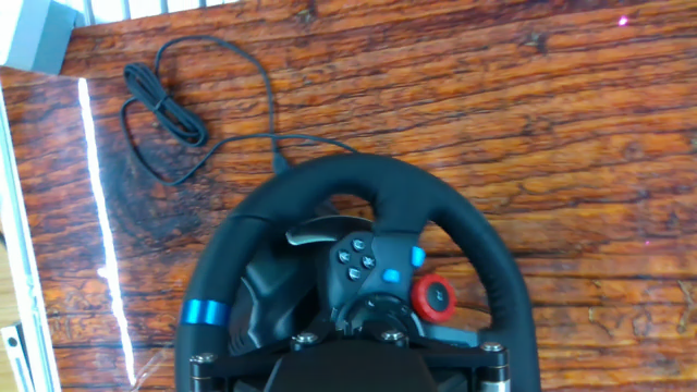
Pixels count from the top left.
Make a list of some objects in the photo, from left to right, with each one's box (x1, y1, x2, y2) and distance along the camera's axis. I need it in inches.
- coiled black cable: [120, 35, 358, 186], 19.1 in
- black racing steering wheel: [175, 154, 541, 392], 14.6 in

